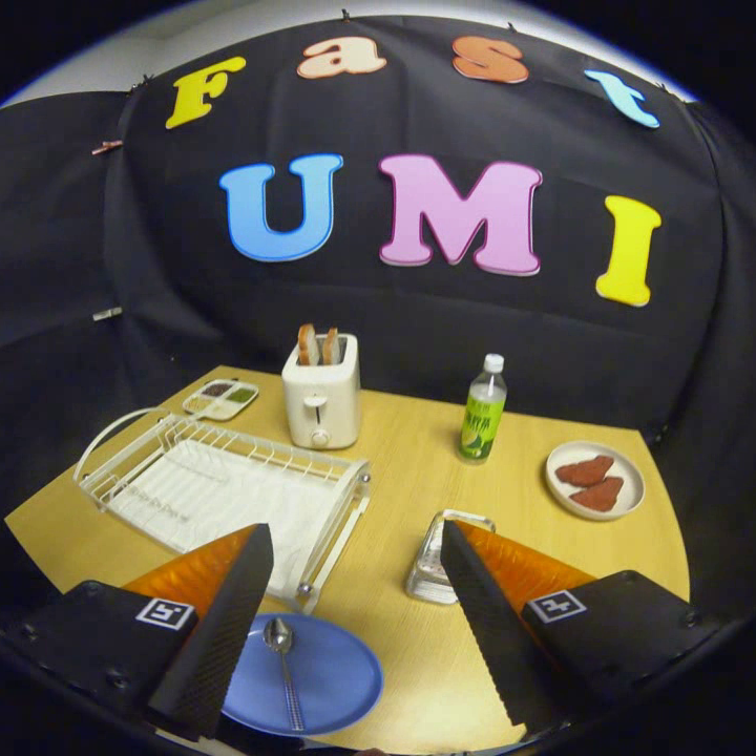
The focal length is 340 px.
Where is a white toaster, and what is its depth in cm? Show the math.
Location: (319, 386)
Endpoints: (283, 393), (359, 390)
Span in the image = sqrt((359 - 283)^2 + (393 - 390)^2) = 76 px
Physical span: about 12.3 cm
Depth = focal length * physical span / span in the image = 340 * 12.3 / 76 = 55.0 cm
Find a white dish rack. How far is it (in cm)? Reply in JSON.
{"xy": [203, 479], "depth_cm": 51.4}
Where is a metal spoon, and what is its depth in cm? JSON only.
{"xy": [277, 633], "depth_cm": 27.3}
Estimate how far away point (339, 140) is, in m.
0.538
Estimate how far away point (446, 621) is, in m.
0.296
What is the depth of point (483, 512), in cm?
45.2
